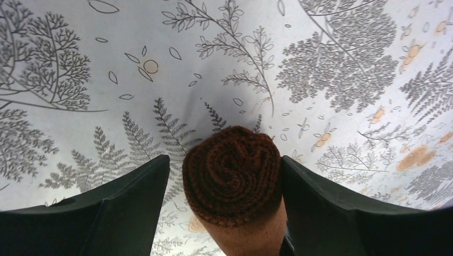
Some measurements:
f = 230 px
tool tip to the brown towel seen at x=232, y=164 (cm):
1
